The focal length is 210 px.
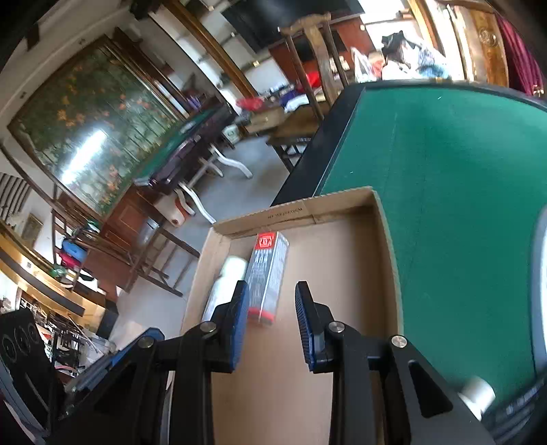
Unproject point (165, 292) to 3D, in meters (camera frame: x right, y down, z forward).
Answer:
(-0.963, 0.547, 1.706)

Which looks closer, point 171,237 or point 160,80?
point 171,237

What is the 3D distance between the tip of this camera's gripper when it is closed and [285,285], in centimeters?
8.6

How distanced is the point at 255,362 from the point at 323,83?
0.98m

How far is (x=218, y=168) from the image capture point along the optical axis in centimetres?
246.9

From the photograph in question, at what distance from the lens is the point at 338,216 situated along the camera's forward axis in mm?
223

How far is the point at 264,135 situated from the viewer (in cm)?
237.3

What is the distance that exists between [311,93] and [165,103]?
8.937ft

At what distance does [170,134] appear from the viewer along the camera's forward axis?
253.5 centimetres

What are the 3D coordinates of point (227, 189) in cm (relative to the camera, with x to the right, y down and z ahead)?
(-44.4, -43.1, 208.6)

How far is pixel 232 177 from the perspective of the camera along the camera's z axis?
2.17 meters

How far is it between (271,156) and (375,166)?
1.85 metres

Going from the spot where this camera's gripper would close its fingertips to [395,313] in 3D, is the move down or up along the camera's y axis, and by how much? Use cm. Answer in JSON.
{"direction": "down", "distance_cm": 2.2}

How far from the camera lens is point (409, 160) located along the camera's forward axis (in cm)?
22.2

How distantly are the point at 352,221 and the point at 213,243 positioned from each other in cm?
17.3

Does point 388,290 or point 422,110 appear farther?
point 422,110

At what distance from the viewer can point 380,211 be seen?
168 millimetres

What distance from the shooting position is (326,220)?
22.9 centimetres

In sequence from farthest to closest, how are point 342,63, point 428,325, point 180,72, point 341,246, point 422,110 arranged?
point 180,72 > point 342,63 > point 422,110 > point 341,246 > point 428,325

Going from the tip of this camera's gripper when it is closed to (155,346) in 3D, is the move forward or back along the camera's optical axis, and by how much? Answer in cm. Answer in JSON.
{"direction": "back", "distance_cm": 6.6}

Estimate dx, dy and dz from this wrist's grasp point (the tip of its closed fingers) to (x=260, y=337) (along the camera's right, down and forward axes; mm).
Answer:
(-12, 68, 63)

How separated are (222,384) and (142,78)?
135.49 inches

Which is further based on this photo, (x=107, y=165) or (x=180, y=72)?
(x=180, y=72)

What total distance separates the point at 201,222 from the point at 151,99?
2044mm

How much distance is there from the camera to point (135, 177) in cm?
227.1

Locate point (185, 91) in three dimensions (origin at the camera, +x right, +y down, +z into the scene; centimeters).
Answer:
(-128.6, -212.1, 246.6)

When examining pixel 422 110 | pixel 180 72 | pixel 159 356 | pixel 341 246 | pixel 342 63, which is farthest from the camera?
pixel 180 72
